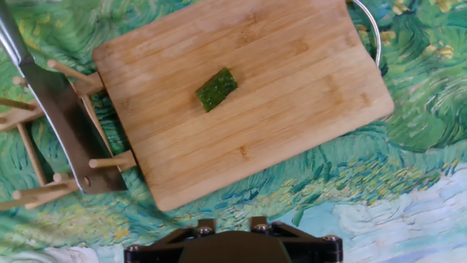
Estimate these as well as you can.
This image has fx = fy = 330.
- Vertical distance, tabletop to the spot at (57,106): 3in
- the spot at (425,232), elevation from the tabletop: 0in
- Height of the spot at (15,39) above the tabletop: 3in
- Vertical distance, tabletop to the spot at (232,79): 1in
